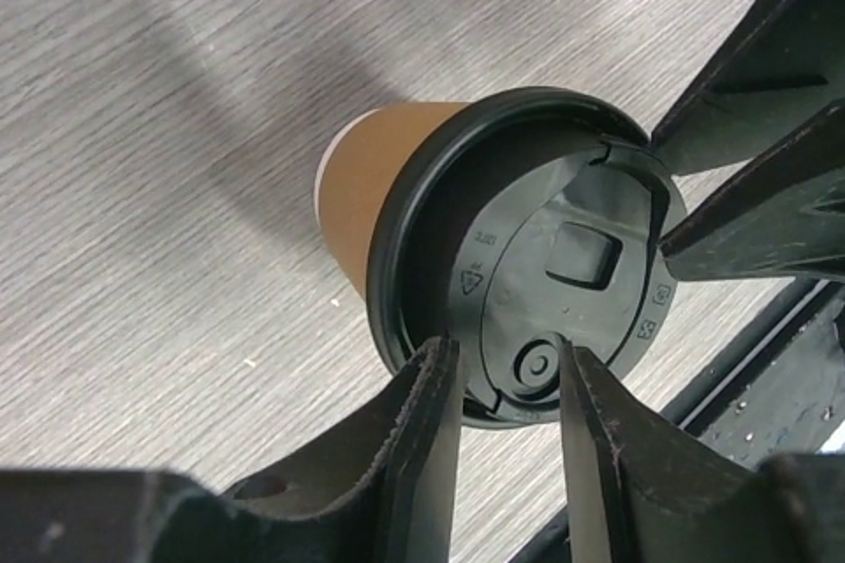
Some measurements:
Operator: Tell me the sideways distance I'd have to cover to line up with the black lid at [530, 255]. Use m.
Robot: 0.005 m to the right to line up with the black lid at [530, 255].
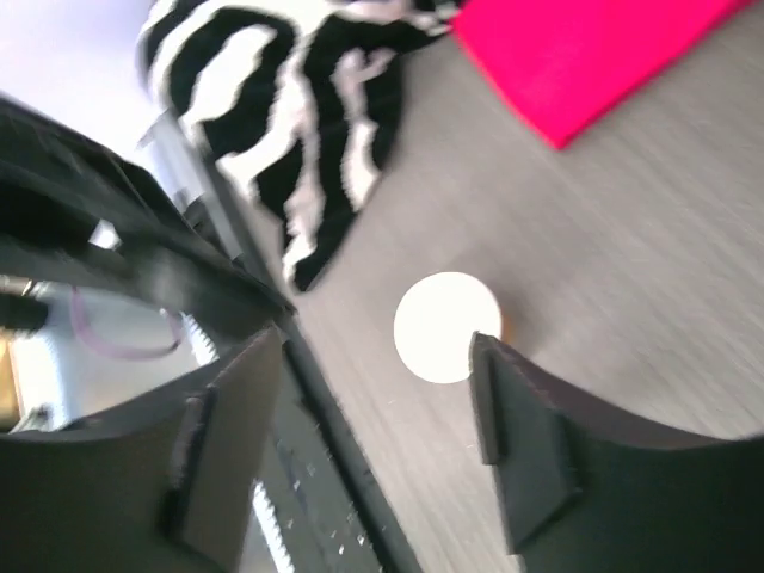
Operator: Tell me the sideways distance I'd have to cover to line up with the cup at [444, 325]. Use m.
Robot: 0.051 m to the right to line up with the cup at [444, 325].
